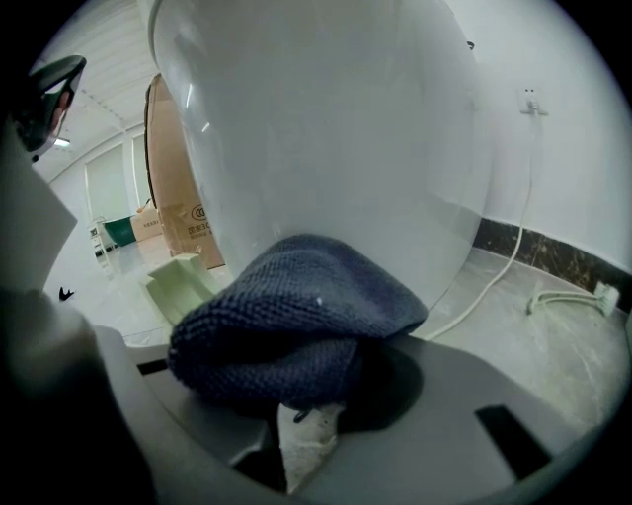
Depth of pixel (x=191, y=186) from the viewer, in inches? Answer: 12.3
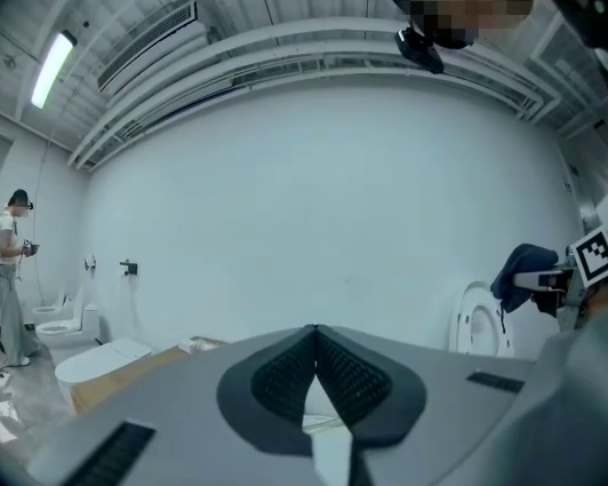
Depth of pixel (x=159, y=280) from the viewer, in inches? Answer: 41.9
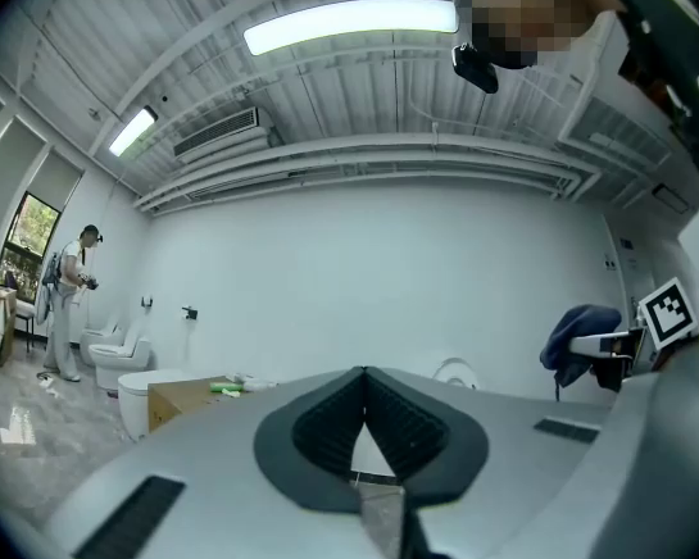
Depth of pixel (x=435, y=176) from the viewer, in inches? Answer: 63.8
